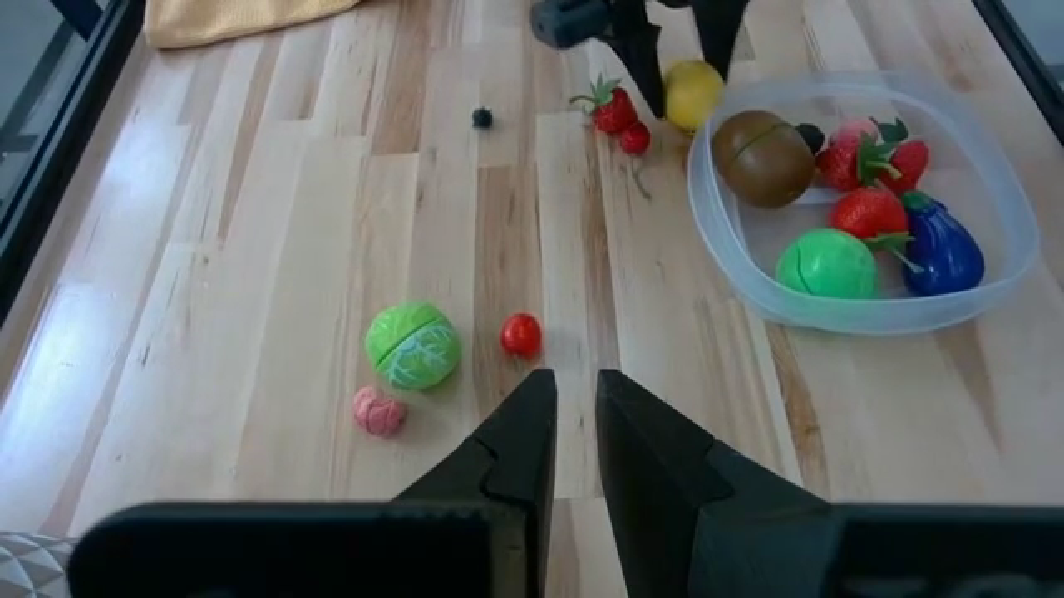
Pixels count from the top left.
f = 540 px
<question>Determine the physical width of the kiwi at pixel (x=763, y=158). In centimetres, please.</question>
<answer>Probably around 5.9 cm.</answer>
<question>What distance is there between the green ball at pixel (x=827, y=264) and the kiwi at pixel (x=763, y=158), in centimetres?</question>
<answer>roughly 7.6 cm</answer>
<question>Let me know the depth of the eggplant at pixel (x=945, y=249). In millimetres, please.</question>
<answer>Around 292 mm.</answer>
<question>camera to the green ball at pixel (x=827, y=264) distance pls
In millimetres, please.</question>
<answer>I'd say 278 mm.</answer>
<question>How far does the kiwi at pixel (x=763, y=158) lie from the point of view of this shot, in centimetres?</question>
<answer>31.4 cm, roughly.</answer>
